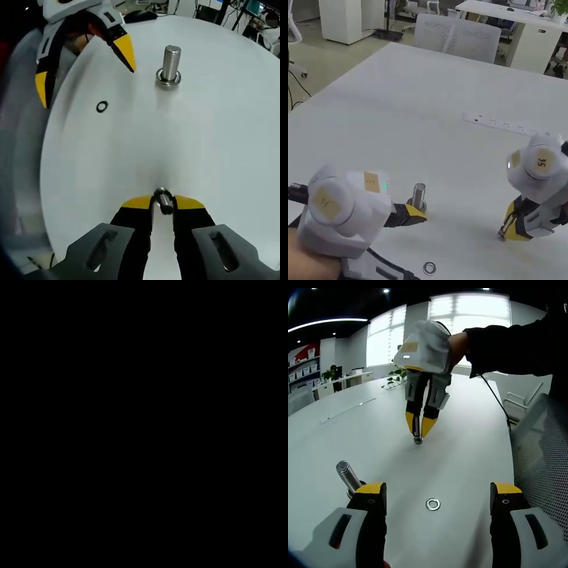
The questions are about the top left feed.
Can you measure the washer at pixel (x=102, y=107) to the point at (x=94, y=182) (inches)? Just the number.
4.2

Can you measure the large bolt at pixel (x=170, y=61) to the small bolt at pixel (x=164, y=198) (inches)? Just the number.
6.2

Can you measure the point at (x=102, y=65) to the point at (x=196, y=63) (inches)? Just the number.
7.0

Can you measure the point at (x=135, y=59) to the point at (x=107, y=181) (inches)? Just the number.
8.2

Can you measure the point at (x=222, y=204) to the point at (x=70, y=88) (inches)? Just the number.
12.2

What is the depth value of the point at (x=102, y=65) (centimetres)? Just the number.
19.9

